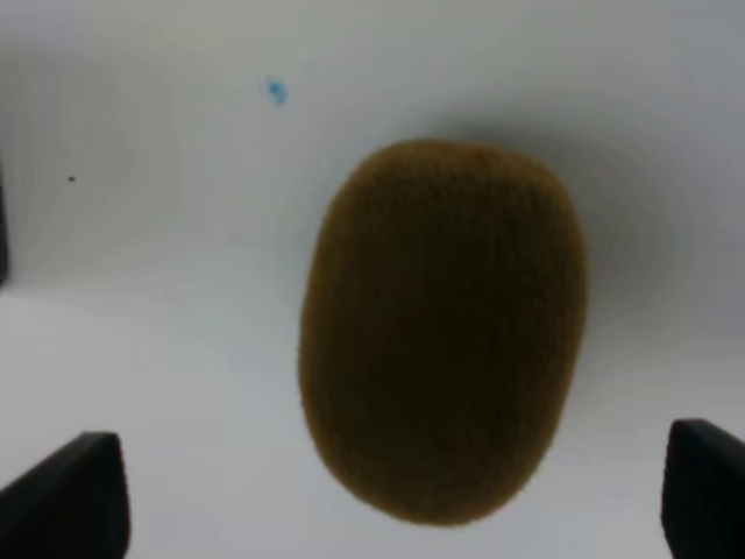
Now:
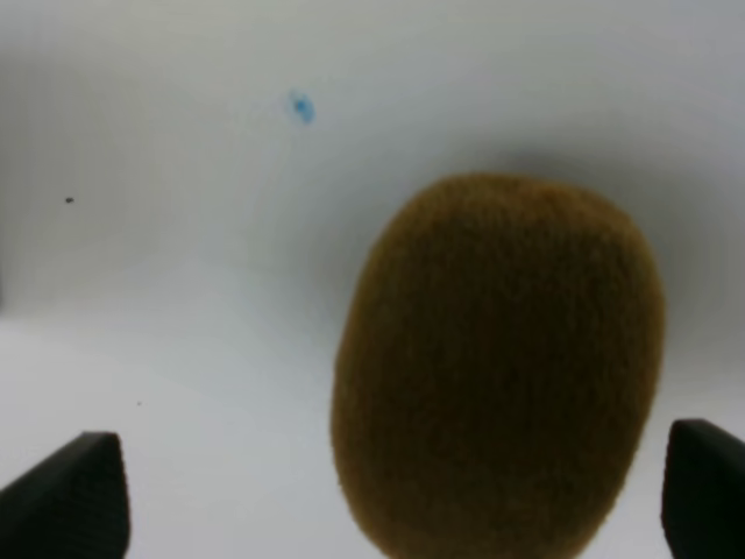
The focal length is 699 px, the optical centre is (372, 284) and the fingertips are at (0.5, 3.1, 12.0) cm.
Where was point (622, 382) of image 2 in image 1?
[539, 315]
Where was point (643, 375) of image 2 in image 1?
[563, 311]
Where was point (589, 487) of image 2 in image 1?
[519, 415]
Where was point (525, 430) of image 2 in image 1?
[458, 361]
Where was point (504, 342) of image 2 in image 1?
[437, 281]
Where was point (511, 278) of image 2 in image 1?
[442, 224]
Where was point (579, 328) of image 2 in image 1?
[498, 265]
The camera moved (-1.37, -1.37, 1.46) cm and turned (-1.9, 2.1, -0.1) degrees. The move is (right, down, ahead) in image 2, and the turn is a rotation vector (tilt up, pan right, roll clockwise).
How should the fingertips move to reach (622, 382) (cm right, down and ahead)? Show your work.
Same point in image 1: (539, 315)
Lens distortion: small
Corrected for the turn = (539, 315) rotated by (1.9, -2.1, 0.1) degrees = (512, 292)
Parallax in x = 512 - 622 = -110 px
Pixels from centre = 512 - 372 = 140 px
Depth = (focal length · move right - pixels from centre · move ahead) / parallax = (699 · (-1.37) - 140 · 1.46) / (-110) = (-957.63 - 204.4) / (-110) = -1162.03 / (-110) = 10.6 cm
Right of the camera = (x - centre x) · depth / focal length = (622 - 372) · 10.6 / 699 = 3.8 cm
Down from the camera = (y - centre y) · depth / focal length = (382 - 284) · 10.6 / 699 = 1.5 cm
Offset = (right, down, depth) - fingertips = (3.8, 1.5, 10.6) - (0.5, 3.1, 12.0) = (3.3, -1.6, -1.4) cm
Between the fingers? no
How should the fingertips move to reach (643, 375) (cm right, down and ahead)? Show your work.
Same point in image 1: (563, 311)
Lens distortion: small
Corrected for the turn = (563, 311) rotated by (1.9, -2.1, 0.1) degrees = (536, 288)
Parallax in x = 536 - 643 = -107 px
Pixels from centre = 536 - 372 = 164 px
Depth = (focal length · move right - pixels from centre · move ahead) / parallax = (699 · (-1.37) - 164 · 1.46) / (-107) = (-957.63 - 239.44) / (-107) = -1197.07 / (-107) = 11.2 cm
Right of the camera = (x - centre x) · depth / focal length = (643 - 372) · 11.2 / 699 = 4.3 cm
Down from the camera = (y - centre y) · depth / focal length = (375 - 284) · 11.2 / 699 = 1.5 cm
Offset = (right, down, depth) - fingertips = (4.3, 1.5, 11.2) - (0.5, 3.1, 12.0) = (3.8, -1.6, -0.8) cm
Between the fingers? maybe
